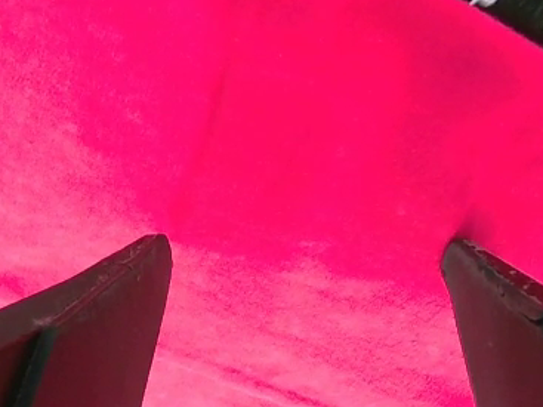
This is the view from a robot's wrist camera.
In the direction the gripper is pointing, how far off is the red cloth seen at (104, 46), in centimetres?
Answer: 2.6 cm.
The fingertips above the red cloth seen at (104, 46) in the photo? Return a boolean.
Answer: False.
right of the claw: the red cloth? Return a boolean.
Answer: False
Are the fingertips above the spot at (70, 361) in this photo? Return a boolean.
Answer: True.
